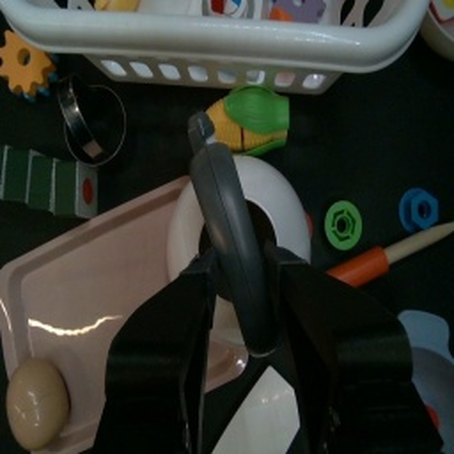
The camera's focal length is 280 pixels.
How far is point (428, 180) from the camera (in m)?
0.26
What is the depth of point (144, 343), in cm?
7.4
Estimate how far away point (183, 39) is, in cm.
16.0
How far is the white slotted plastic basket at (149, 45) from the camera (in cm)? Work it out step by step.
True span: about 22.2 cm
Edges: (38, 46), (407, 46)
Apparent span = 407 - 38 = 369 px
Depth = focal length * true span / apparent span = 280 * 22.2 / 369 = 16.8 cm
